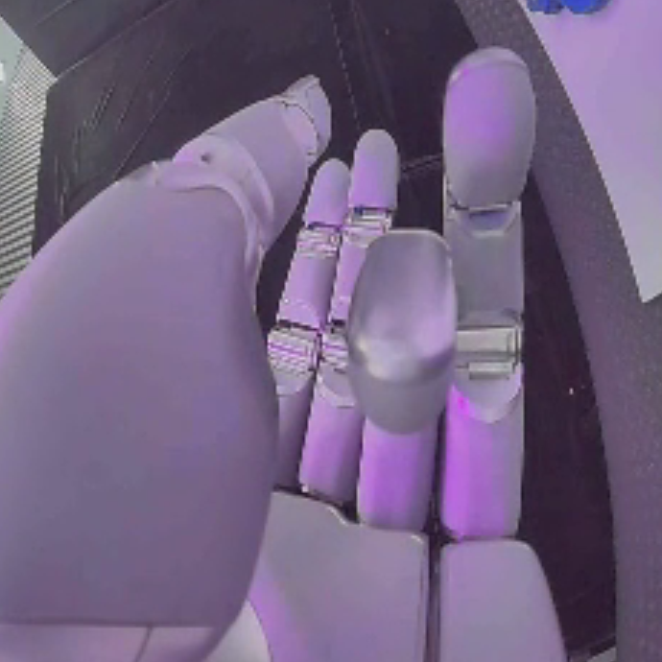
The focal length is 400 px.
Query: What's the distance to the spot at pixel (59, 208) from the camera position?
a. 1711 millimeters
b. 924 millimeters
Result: b
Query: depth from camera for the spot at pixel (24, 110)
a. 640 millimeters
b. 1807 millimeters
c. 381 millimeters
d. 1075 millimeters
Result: d
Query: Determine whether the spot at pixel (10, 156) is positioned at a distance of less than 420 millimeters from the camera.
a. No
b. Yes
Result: a
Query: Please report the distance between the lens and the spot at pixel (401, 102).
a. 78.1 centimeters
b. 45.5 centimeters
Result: a
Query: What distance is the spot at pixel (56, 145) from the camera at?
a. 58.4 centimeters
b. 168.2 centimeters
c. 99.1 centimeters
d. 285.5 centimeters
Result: c
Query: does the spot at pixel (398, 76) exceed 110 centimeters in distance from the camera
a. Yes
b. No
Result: b
